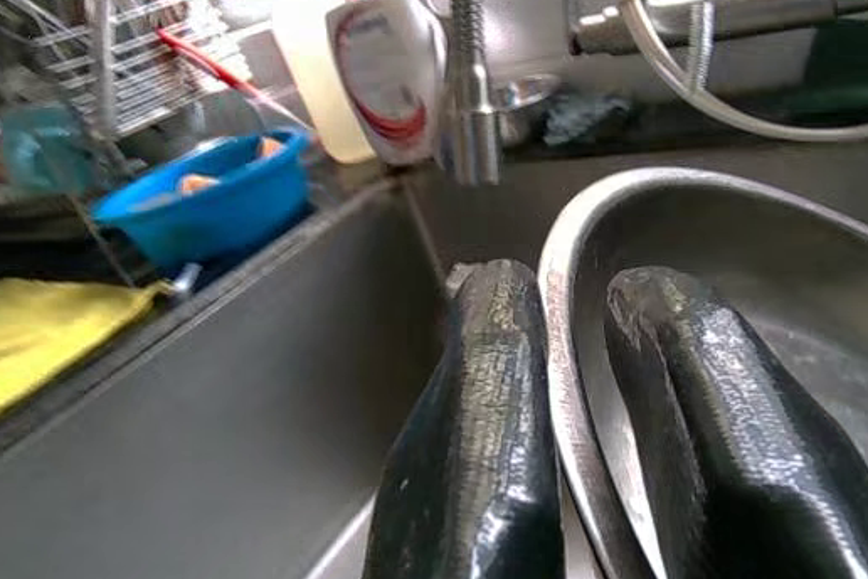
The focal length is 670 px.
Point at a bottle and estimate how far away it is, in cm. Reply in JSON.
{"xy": [389, 49], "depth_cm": 51.8}
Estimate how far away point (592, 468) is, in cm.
7.9
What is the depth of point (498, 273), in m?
0.095
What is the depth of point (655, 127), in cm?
44.0
